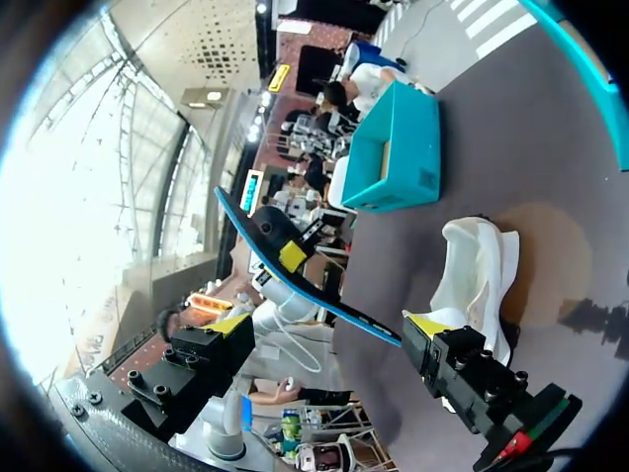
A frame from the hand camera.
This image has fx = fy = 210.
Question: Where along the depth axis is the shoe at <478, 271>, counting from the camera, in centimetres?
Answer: The depth is 23.5 centimetres.

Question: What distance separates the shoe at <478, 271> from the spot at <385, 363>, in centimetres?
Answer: Close to 38.3 centimetres.

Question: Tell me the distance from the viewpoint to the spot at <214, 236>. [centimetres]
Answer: 703.4 centimetres from the camera.

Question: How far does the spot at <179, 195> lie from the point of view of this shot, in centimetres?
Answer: Around 535.4 centimetres.

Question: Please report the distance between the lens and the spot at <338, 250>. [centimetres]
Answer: I'd estimate 272.6 centimetres.

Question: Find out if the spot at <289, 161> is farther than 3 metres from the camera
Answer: yes

